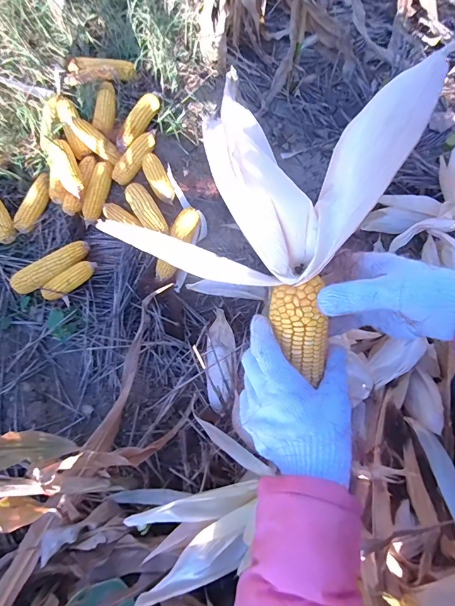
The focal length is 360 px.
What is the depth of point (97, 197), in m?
0.92
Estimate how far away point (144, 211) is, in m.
0.85
